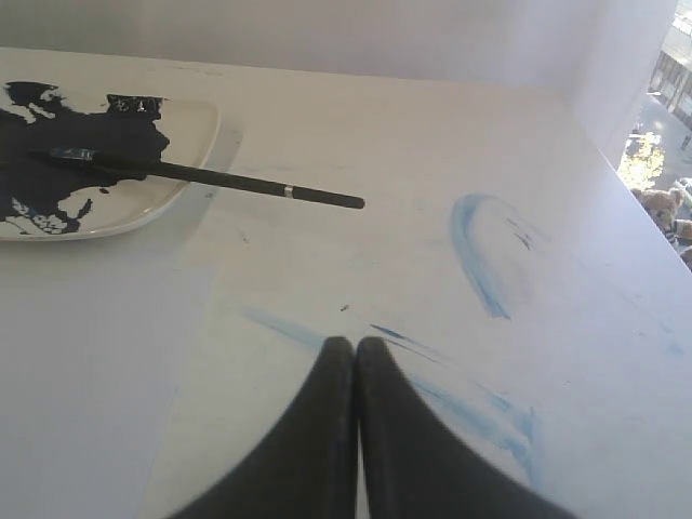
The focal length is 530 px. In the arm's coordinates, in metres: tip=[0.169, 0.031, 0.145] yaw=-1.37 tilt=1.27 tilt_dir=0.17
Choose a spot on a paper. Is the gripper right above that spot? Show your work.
Paper: at (88, 369)
Where the gripper would land: below the picture
Gap right in the picture ≈ -0.128 m
Gap up in the picture ≈ 0.117 m
Picture right, in the arm's axes = (cos(yaw), sin(yaw)) = (cos(-1.37), sin(-1.37)) = (0.199, -0.980)
Picture up, in the arm's axes = (-sin(yaw), cos(yaw)) = (0.980, 0.199)
Move = gap right · picture right + gap up · picture up = -0.128 · (0.199, -0.980) + 0.117 · (0.980, 0.199) = (0.089, 0.149) m
Goal = tip + move = (0.169, 0.031) + (0.089, 0.149) = (0.258, 0.180) m
Distance to move = √(0.089² + 0.149²) = 0.174 m
Lined up (within 0.02 m)? 0.174 ≥ 0.02, so no
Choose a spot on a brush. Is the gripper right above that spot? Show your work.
Brush: at (233, 182)
Where the gripper would land: below the picture
Gap right in the picture ≈ -0.072 m
Gap up in the picture ≈ 0.272 m
Picture right, in the arm's axes = (cos(yaw), sin(yaw)) = (cos(-1.37), sin(-1.37)) = (0.199, -0.980)
Picture up, in the arm's axes = (-sin(yaw), cos(yaw)) = (0.980, 0.199)
Move = gap right · picture right + gap up · picture up = -0.072 · (0.199, -0.980) + 0.272 · (0.980, 0.199) = (0.252, 0.125) m
Goal = tip + move = (0.169, 0.031) + (0.252, 0.125) = (0.421, 0.156) m
Distance to move = √(0.252² + 0.125²) = 0.281 m
Lined up (within 0.02 m)? 0.281 ≥ 0.02, so no
